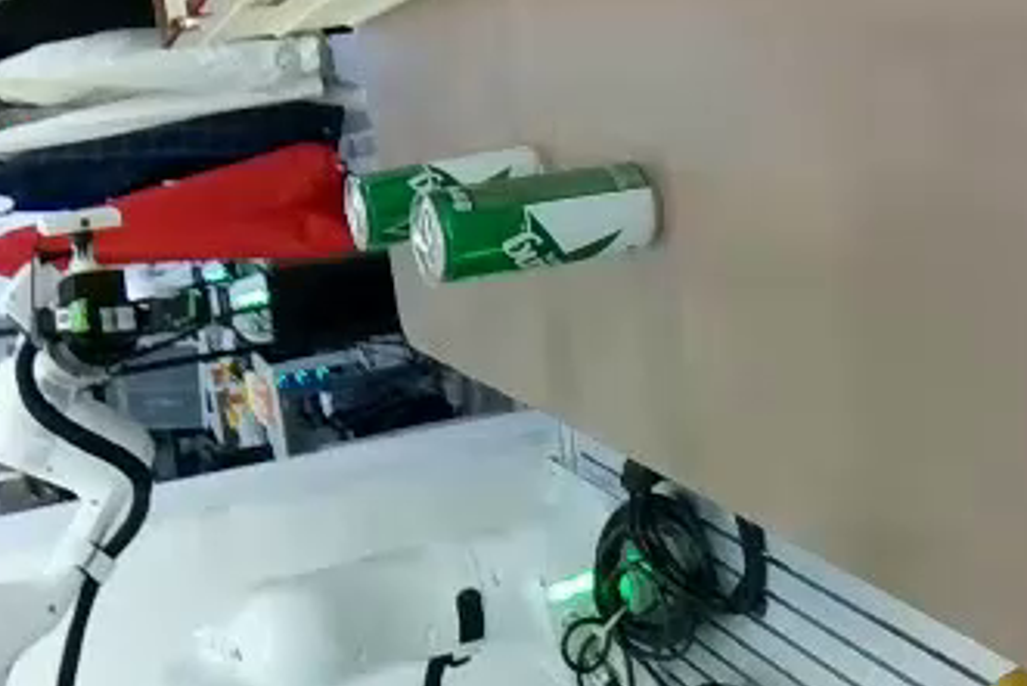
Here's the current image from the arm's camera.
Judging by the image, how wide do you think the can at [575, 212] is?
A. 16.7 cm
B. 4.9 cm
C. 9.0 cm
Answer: B
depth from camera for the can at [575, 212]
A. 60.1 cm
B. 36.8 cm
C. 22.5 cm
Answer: A
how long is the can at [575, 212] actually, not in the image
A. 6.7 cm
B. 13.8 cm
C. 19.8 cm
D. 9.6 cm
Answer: B
